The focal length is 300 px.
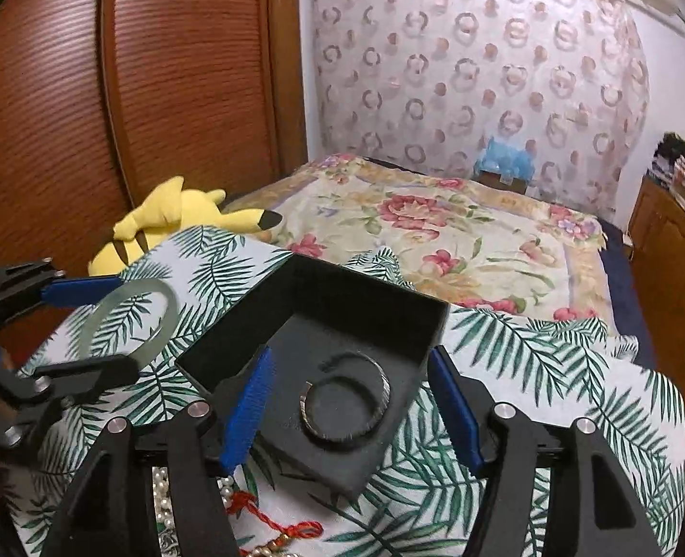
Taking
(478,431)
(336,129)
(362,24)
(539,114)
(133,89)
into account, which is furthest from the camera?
(336,129)

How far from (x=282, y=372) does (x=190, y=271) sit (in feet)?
0.636

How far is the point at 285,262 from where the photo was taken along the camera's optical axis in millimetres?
227

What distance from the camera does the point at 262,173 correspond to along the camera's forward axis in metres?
1.258

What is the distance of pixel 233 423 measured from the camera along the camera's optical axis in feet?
0.245

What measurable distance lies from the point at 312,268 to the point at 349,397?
0.327 feet

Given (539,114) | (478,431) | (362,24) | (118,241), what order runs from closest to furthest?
(478,431), (118,241), (539,114), (362,24)

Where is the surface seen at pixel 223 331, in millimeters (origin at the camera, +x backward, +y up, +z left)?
(-189, -36, 81)

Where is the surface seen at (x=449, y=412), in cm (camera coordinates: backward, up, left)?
(-8.8, -4.5, -3.5)

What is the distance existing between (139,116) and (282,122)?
2.376ft

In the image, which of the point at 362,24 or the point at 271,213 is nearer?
the point at 271,213

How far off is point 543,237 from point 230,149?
123.2 centimetres

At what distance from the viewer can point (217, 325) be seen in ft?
0.599

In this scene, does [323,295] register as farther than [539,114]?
No

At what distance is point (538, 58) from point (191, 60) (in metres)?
1.803

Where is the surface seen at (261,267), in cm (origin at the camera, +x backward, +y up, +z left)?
(-32.0, 1.2, 8.9)

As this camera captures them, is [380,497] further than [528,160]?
No

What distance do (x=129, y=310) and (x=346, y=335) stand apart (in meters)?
0.254

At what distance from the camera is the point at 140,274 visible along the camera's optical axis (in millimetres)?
329

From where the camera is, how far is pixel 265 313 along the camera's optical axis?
8.80 inches

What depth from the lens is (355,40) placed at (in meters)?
1.566

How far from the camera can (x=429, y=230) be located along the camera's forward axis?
920 mm

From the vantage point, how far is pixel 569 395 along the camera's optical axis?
16.8cm
